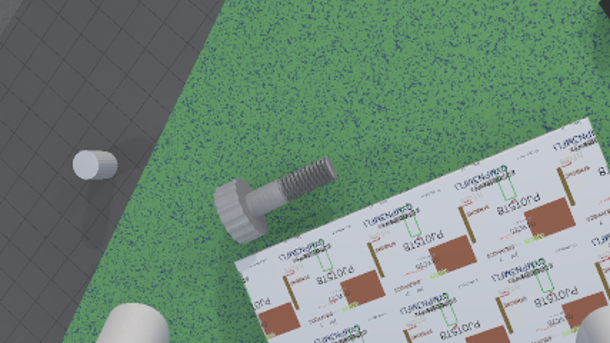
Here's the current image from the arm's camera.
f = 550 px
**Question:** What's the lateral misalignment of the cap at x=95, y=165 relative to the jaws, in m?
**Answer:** 0.157 m to the left

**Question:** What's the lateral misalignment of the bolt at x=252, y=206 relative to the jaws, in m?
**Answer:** 0.054 m to the left

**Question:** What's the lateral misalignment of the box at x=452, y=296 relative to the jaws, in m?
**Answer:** 0.062 m to the right

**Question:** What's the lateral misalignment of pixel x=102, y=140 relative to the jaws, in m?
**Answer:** 0.162 m to the left

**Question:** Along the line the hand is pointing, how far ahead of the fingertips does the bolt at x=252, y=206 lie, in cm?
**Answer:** About 18.4 cm

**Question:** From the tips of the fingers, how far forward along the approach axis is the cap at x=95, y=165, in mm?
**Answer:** About 216 mm

